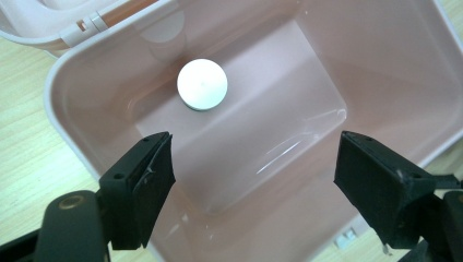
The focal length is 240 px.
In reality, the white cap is 4.0 centimeters wide.
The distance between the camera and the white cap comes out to 18.8 centimeters.
